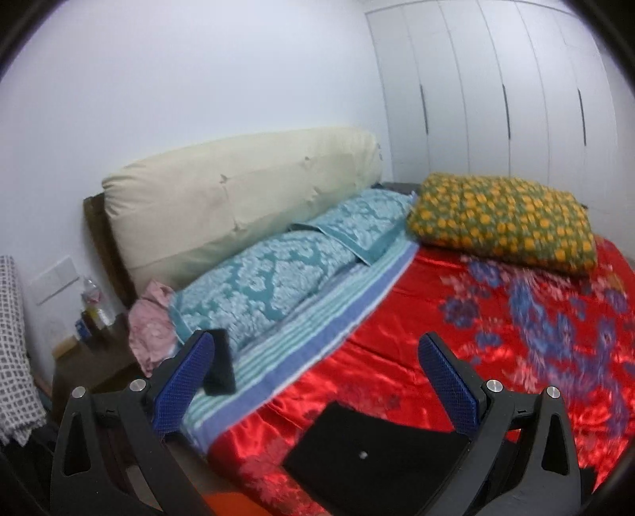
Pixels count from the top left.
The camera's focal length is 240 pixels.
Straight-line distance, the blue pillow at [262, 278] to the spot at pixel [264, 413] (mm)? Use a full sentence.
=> Between the blue pillow at [262, 278] and the spot at pixel [264, 413], the distance is 391 mm.
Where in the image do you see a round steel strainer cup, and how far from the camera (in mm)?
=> The camera can't see the round steel strainer cup from here.
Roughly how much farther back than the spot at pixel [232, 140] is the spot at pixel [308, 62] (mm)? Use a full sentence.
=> From the viewpoint, the spot at pixel [308, 62] is farther than the spot at pixel [232, 140] by approximately 301 mm.
